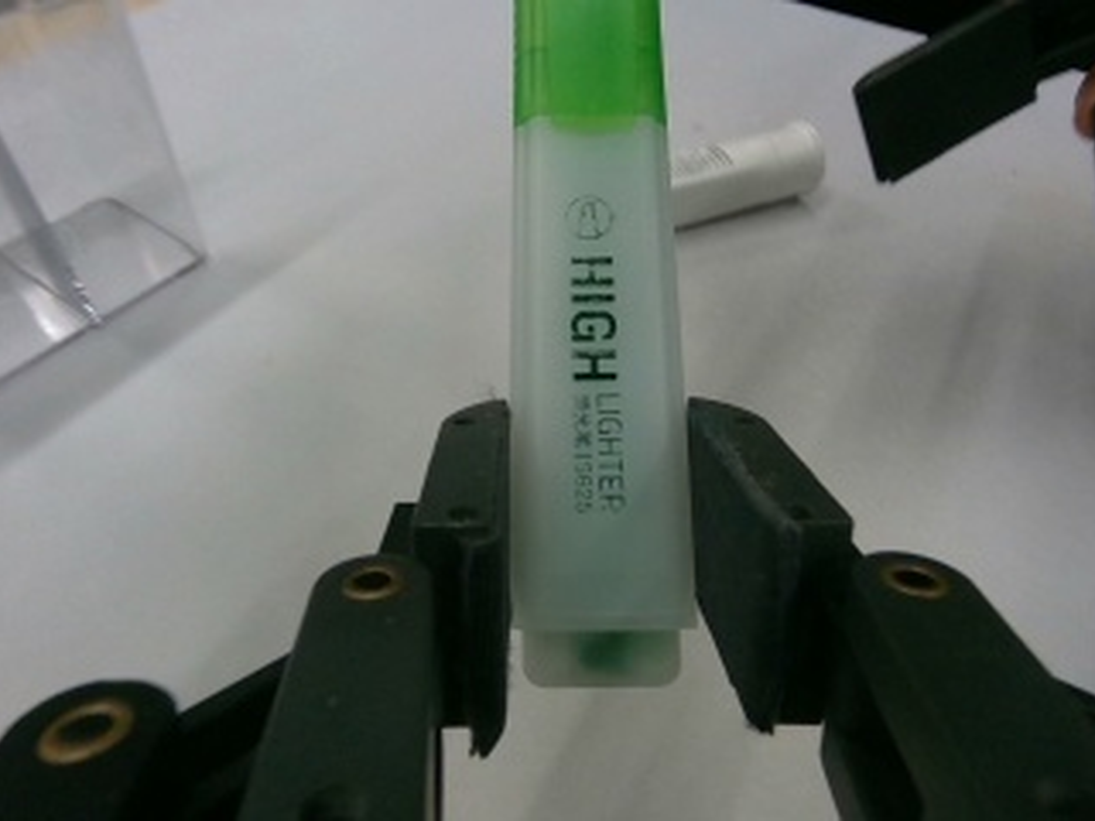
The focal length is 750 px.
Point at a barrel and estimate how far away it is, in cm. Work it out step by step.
Pixel: (600, 343)
Endpoints: (511, 343), (679, 343)
Size in the image = 679 - 511 = 168 px
True size ≈ 2.0 cm
Distance = focal length × true size / size in the image = 750 × 2.0 / 168 = 8.9 cm
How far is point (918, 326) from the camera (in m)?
0.24
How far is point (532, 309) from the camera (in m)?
0.09
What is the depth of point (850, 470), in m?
0.20
